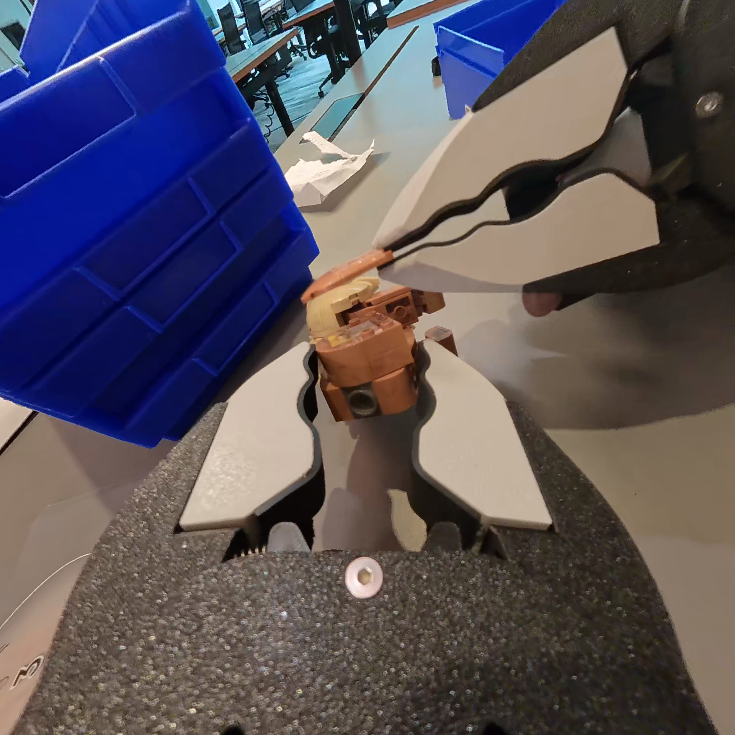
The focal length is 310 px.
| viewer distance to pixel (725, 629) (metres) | 0.109 |
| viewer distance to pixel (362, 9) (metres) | 3.118 |
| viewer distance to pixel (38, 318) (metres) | 0.144 |
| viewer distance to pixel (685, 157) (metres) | 0.091 |
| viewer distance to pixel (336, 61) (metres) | 3.314 |
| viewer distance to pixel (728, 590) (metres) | 0.114 |
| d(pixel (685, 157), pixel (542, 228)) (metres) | 0.040 |
